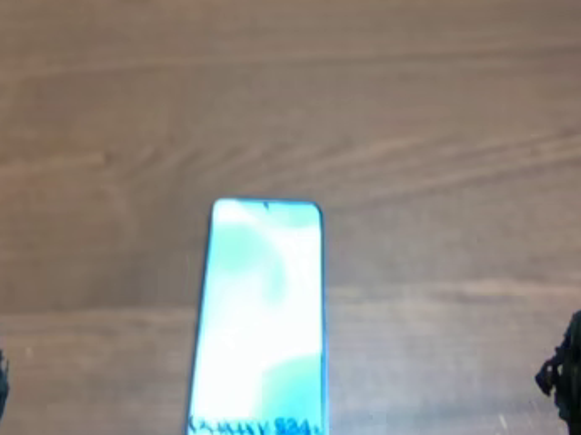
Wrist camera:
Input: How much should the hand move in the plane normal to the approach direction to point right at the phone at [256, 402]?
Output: 0.4 centimeters left / 17.4 centimeters down.
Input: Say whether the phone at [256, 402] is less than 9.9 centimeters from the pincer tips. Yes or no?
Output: No.
